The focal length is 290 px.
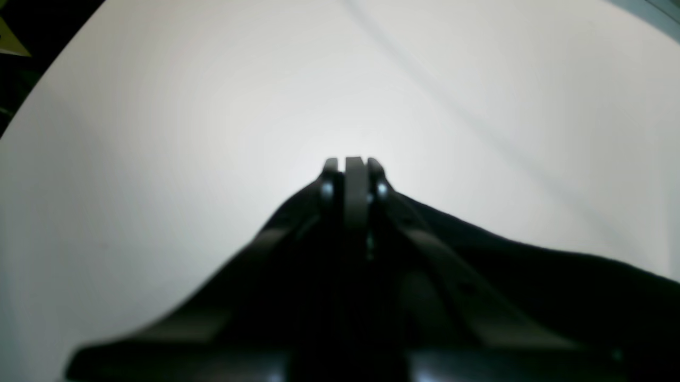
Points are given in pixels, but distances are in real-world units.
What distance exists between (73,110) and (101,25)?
0.109 metres

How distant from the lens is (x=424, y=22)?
0.317 meters

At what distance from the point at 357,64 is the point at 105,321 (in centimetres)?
29.9

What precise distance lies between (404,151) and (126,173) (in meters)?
0.238

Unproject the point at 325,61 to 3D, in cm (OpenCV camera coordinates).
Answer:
(-2.1, -13.6, 29.5)

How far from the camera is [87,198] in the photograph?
231 millimetres

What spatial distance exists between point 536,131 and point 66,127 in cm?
43.3

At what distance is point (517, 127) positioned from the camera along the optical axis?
0.896ft

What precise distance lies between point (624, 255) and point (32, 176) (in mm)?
490

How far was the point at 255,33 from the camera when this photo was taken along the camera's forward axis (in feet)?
0.991

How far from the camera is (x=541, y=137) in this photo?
270 millimetres

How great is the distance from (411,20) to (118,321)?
1.247 feet

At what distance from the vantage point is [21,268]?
0.207m

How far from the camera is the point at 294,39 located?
30.2 centimetres

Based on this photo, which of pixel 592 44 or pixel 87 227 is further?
pixel 592 44

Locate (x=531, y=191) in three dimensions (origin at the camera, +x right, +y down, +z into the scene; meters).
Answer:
(0.159, -0.002, 0.246)

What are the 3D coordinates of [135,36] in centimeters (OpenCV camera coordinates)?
(-21.9, -16.4, 29.7)

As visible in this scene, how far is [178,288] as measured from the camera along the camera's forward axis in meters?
0.205

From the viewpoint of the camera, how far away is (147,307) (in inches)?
7.86
